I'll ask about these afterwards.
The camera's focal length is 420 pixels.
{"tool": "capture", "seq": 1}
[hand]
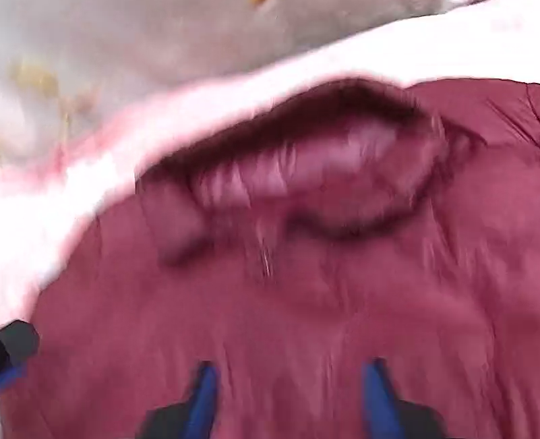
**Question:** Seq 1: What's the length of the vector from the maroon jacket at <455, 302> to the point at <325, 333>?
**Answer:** Approx. 58 millimetres

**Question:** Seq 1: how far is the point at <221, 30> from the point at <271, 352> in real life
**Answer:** Approx. 327 millimetres

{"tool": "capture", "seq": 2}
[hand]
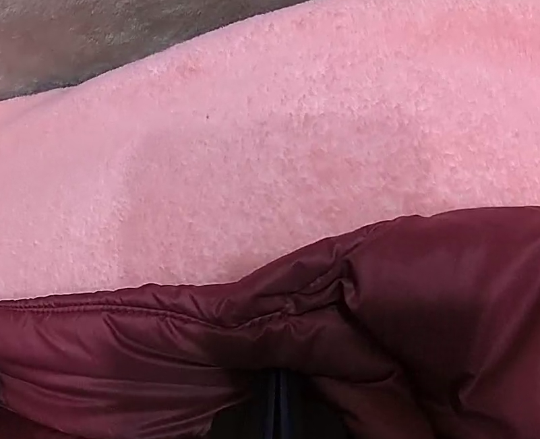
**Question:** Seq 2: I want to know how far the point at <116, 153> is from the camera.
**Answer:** Approx. 148 millimetres

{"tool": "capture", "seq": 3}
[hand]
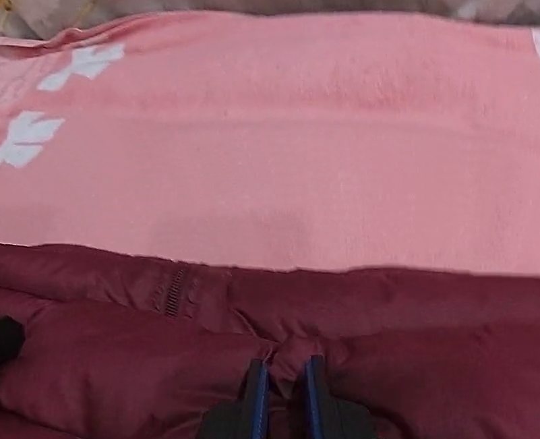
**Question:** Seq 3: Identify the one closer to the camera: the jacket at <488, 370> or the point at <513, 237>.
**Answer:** The jacket at <488, 370>

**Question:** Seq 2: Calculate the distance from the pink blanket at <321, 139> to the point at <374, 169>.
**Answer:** Approx. 18 millimetres

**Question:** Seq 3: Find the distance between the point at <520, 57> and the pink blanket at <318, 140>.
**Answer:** Approx. 254 millimetres

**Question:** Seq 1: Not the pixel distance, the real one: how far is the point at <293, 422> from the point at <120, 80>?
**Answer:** Approx. 429 millimetres

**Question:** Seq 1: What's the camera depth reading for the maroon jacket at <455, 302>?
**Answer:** Approx. 155 millimetres

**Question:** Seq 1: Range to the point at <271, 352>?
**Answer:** Approx. 186 millimetres

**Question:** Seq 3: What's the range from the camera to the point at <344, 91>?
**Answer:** Approx. 355 millimetres

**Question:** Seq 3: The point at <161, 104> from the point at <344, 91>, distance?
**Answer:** Approx. 176 millimetres

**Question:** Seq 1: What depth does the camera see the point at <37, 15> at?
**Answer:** Approx. 361 millimetres

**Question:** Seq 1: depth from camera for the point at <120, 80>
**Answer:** Approx. 452 millimetres

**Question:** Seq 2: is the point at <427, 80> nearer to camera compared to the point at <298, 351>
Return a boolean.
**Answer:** False

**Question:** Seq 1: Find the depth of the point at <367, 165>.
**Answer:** Approx. 220 millimetres

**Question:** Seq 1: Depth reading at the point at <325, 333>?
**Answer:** Approx. 178 millimetres

